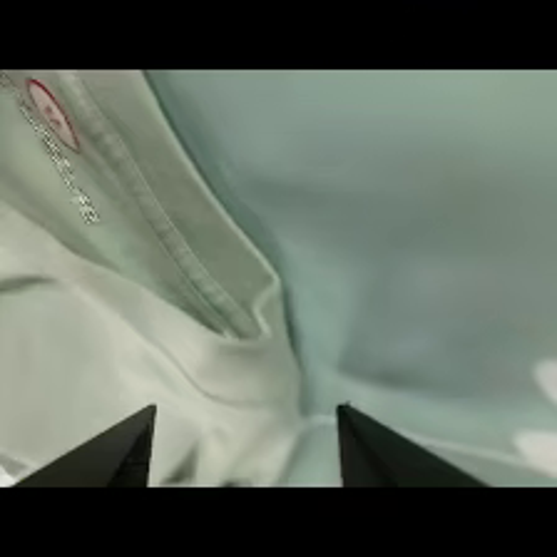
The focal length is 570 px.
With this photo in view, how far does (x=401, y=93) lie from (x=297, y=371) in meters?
0.093

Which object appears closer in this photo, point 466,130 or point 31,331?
point 466,130

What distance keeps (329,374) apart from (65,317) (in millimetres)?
129

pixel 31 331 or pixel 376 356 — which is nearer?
pixel 376 356

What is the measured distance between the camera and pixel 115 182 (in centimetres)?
19.3

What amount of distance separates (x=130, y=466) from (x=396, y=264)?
93 mm

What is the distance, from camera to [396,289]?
0.152m

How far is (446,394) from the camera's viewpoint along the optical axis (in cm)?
16.0

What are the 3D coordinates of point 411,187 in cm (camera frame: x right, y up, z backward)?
(4.1, 3.0, -13.8)

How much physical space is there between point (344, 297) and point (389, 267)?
1.7 centimetres

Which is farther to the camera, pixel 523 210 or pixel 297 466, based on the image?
pixel 297 466

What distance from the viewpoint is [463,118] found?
12.5 cm

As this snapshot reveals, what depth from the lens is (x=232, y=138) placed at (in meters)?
0.160

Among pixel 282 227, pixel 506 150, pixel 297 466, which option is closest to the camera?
pixel 506 150

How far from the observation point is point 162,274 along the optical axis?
20.3 cm

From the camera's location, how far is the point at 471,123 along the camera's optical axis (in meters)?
0.124

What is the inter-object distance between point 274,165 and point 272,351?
6.4cm

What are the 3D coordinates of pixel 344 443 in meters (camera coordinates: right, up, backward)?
(0.033, -0.043, -0.185)

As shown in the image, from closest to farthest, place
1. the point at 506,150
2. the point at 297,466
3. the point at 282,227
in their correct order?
the point at 506,150
the point at 282,227
the point at 297,466

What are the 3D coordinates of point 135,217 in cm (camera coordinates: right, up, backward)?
(-3.7, 3.2, -19.7)

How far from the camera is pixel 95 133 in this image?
187mm

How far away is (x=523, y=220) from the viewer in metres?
0.127

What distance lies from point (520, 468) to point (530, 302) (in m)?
0.048
